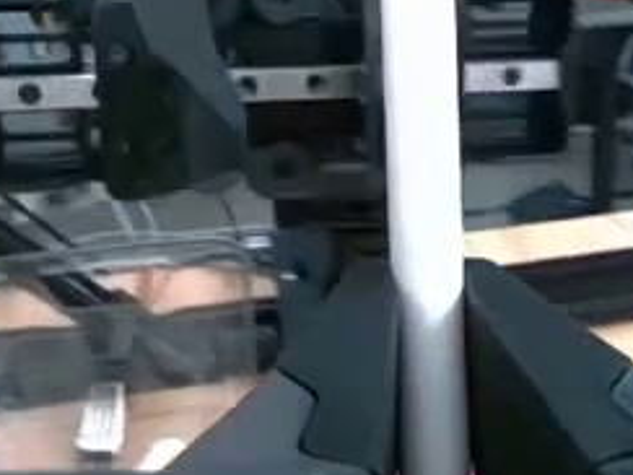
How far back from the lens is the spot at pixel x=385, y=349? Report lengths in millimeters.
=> 79mm
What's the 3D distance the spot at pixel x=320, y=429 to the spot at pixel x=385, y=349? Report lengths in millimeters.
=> 16mm
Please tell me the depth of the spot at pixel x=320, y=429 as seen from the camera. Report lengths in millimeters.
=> 65mm
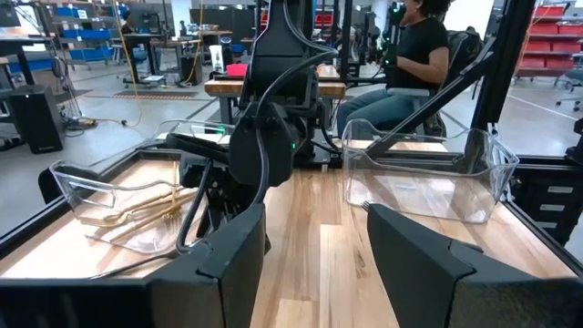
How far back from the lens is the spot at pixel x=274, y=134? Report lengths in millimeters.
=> 261mm
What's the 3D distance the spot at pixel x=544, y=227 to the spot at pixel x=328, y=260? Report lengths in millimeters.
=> 559mm
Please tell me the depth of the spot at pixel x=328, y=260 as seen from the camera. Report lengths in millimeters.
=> 383mm
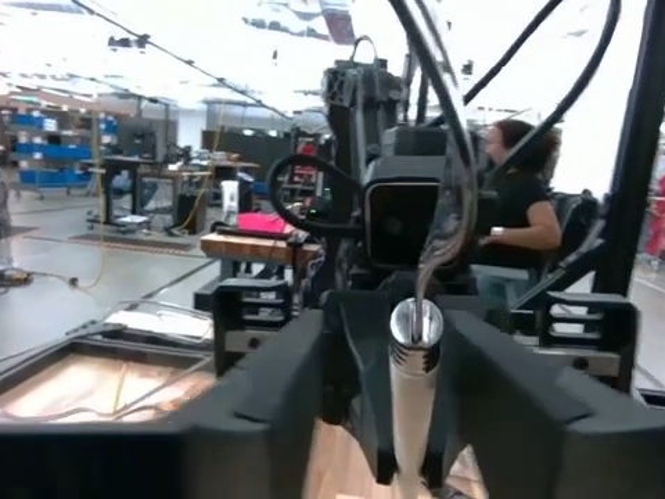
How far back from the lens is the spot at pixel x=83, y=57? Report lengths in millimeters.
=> 4962mm
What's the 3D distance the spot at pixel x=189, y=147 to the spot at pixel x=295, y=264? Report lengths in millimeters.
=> 4126mm
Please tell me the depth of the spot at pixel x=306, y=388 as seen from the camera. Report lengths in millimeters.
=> 81mm
